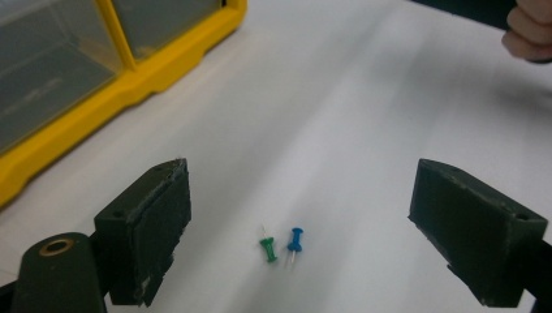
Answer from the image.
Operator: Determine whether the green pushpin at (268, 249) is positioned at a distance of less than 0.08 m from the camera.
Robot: no
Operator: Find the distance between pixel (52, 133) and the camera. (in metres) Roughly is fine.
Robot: About 0.18 m from the camera.
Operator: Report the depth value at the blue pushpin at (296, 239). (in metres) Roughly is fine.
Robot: Around 0.17 m.
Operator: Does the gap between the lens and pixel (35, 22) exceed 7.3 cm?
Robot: yes
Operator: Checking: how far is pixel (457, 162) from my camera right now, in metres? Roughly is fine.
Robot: 0.22 m or so.
